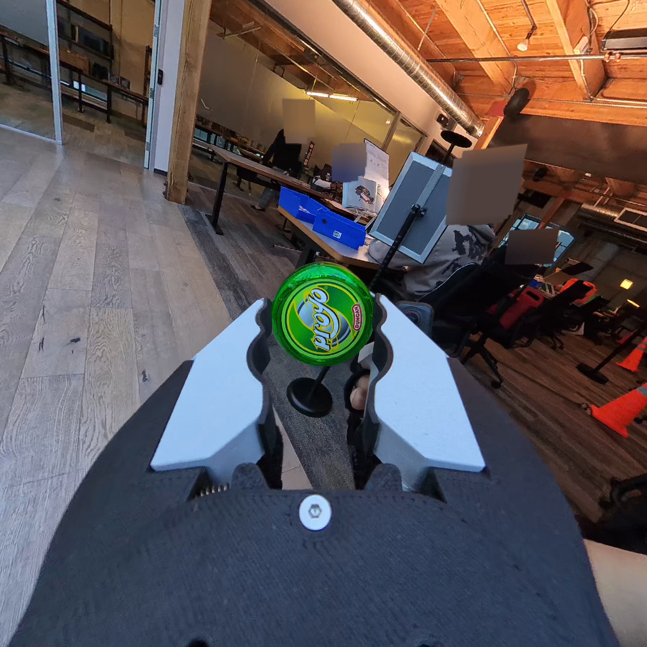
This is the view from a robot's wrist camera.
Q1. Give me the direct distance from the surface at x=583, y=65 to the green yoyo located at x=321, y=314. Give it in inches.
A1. 216.6 inches

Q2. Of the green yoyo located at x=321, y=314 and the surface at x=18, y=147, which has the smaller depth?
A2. The green yoyo located at x=321, y=314

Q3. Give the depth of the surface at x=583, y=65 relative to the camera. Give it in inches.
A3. 131.1 inches

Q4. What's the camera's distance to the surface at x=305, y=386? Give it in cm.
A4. 139.8 centimeters

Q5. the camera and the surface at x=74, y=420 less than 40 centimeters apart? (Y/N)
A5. N

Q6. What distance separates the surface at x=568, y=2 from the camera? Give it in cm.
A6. 275.3 centimeters

